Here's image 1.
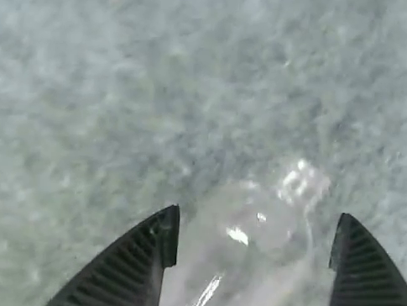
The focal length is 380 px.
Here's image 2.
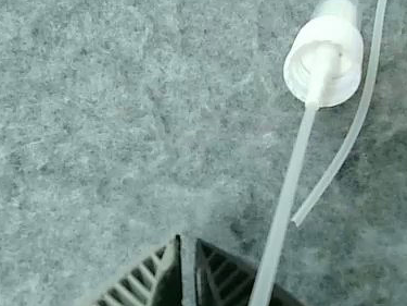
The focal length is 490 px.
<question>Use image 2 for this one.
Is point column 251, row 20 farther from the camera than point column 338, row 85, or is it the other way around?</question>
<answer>point column 251, row 20</answer>
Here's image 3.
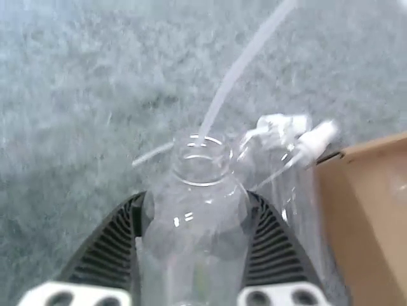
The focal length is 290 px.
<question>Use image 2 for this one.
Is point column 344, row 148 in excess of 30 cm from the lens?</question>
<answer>no</answer>
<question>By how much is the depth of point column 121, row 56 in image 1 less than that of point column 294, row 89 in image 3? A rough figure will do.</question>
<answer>14 cm</answer>
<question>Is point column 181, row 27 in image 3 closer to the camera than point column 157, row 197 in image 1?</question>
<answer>no</answer>
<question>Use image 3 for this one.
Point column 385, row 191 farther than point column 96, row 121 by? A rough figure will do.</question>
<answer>6 cm</answer>
